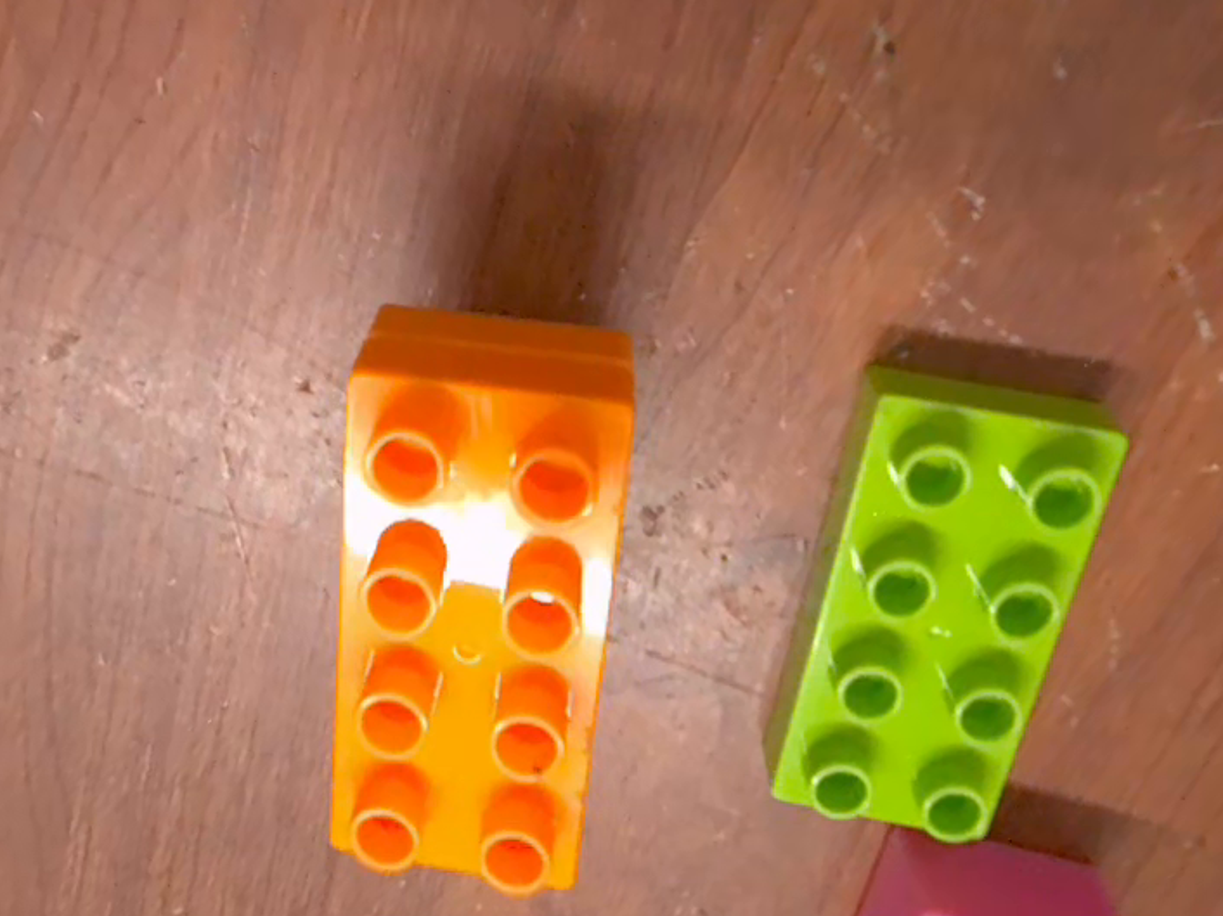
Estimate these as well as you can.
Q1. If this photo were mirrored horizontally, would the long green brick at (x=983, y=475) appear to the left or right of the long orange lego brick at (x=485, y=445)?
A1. left

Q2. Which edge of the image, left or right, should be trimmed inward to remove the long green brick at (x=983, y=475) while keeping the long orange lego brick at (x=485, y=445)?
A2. right

